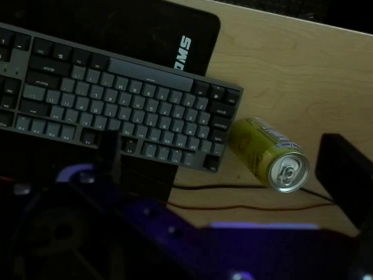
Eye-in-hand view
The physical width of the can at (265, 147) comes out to 6.4 cm.
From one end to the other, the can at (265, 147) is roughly 12.6 cm.
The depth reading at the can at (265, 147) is 46.4 cm.
